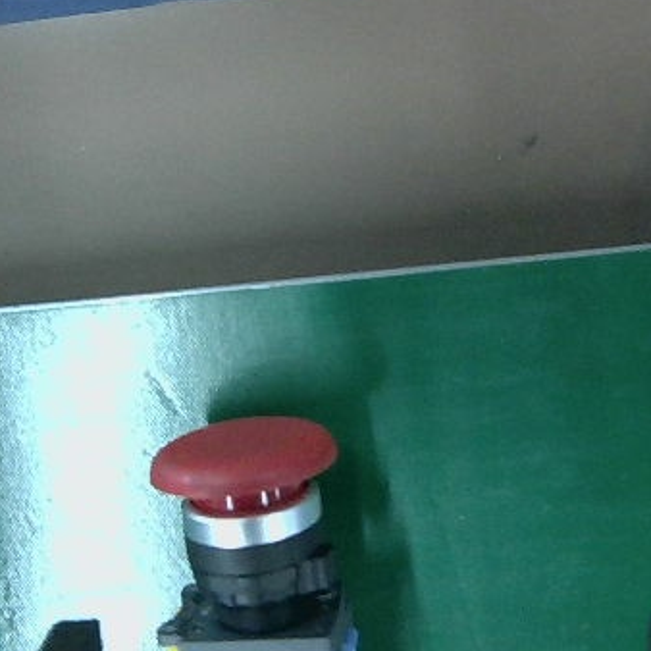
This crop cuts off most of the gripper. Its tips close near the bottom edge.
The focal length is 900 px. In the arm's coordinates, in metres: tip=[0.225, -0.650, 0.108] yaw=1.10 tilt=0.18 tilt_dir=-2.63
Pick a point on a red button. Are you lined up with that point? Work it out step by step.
Red button: pixel (247, 467)
Going straight down, the gripper lands at: (387, 561)
Gap right in the image ≈ -0.026 m
Gap up in the image ≈ 0.026 m
Image right, in the arm's axes = (cos(yaw), sin(yaw)) = (cos(1.10), sin(1.10)) = (0.454, 0.891)
Image up, in the arm's axes = (-sin(yaw), cos(yaw)) = (-0.891, 0.454)
Move = gap right * image right + gap up * image up = -0.026 * (0.454, 0.891) + 0.026 * (-0.891, 0.454) = (-0.035, -0.011) m
Goal = tip + move = (0.225, -0.650) + (-0.035, -0.011) = (0.190, -0.661) m
Distance to move = sqrt((-0.035)^2 + (-0.011)^2) = 0.037 m
Lined up (within 0.02 m)? 0.037 >= 0.02, so no
